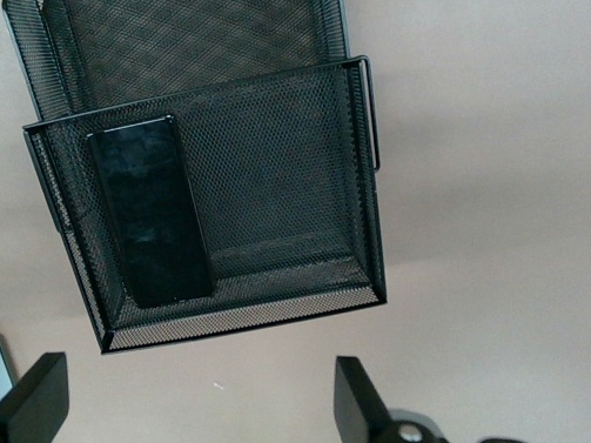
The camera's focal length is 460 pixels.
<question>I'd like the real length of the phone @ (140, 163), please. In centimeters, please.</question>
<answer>15.3</answer>
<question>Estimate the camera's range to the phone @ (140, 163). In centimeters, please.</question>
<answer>35.0</answer>
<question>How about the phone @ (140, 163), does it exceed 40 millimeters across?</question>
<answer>Yes.</answer>
